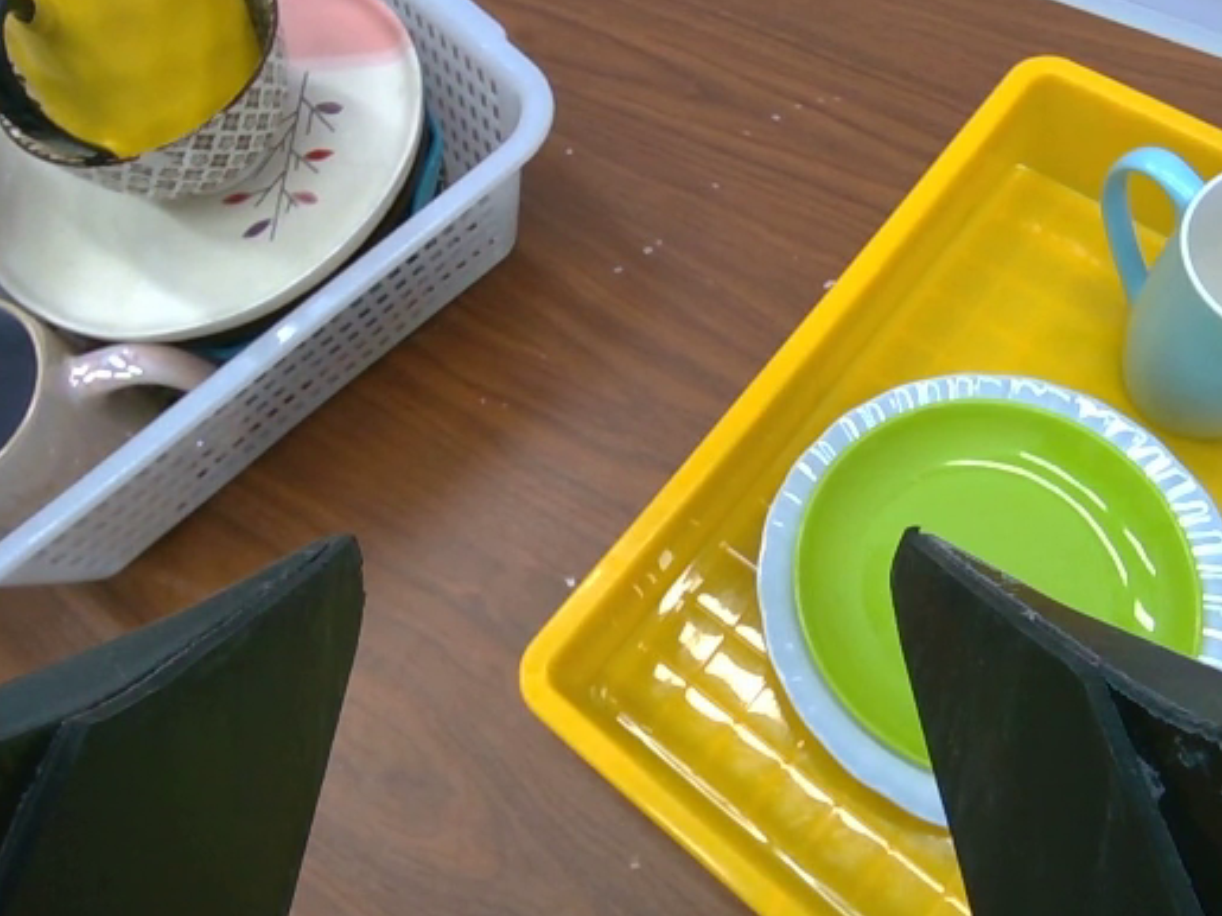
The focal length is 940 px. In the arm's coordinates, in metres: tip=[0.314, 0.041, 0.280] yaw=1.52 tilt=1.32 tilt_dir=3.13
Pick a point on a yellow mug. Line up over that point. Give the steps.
Yellow mug: pixel (110, 5)
Going straight down, the gripper lands at: (714, 751)
Offset right in the image ≈ -0.184 m
Offset up in the image ≈ 0.217 m
Image right, in the arm's axes = (cos(yaw), sin(yaw)) = (cos(1.52), sin(1.52)) = (0.051, 0.999)
Image up, in the arm's axes = (-sin(yaw), cos(yaw)) = (-0.999, 0.051)
Move = offset right × image right + offset up × image up = -0.184 × (0.051, 0.999) + 0.217 × (-0.999, 0.051) = (-0.226, -0.173) m
Target = tip + move = (0.314, 0.041) + (-0.226, -0.173) = (0.088, -0.132) m
Length of the move = √((-0.226)² + (-0.173)²) = 0.285 m
Lined up already (within 0.02 m)? 0.285 ≥ 0.02, so no
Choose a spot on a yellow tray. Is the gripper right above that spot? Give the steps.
Yellow tray: pixel (985, 274)
Going straight down, the gripper lands at: (714, 751)
Offset right in the image ≈ 0.140 m
Offset up in the image ≈ 0.218 m
Image right, in the arm's axes = (cos(yaw), sin(yaw)) = (cos(1.52), sin(1.52)) = (0.051, 0.999)
Image up, in the arm's axes = (-sin(yaw), cos(yaw)) = (-0.999, 0.051)
Move = offset right × image right + offset up × image up = 0.140 × (0.051, 0.999) + 0.218 × (-0.999, 0.051) = (-0.211, 0.151) m
Target = tip + move = (0.314, 0.041) + (-0.211, 0.151) = (0.103, 0.192) m
Length of the move = √((-0.211)² + 0.151²) = 0.259 m
Lined up (within 0.02 m)? 0.259 ≥ 0.02, so no
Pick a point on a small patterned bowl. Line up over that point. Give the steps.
Small patterned bowl: pixel (226, 148)
Going straight down, the gripper lands at: (714, 751)
Offset right in the image ≈ -0.173 m
Offset up in the image ≈ 0.206 m
Image right, in the arm's axes = (cos(yaw), sin(yaw)) = (cos(1.52), sin(1.52)) = (0.051, 0.999)
Image up, in the arm's axes = (-sin(yaw), cos(yaw)) = (-0.999, 0.051)
Move = offset right × image right + offset up × image up = -0.173 × (0.051, 0.999) + 0.206 × (-0.999, 0.051) = (-0.215, -0.162) m
Target = tip + move = (0.314, 0.041) + (-0.215, -0.162) = (0.099, -0.121) m
Length of the move = √((-0.215)² + (-0.162)²) = 0.269 m
Lined up already (within 0.02 m)? 0.269 ≥ 0.02, so no
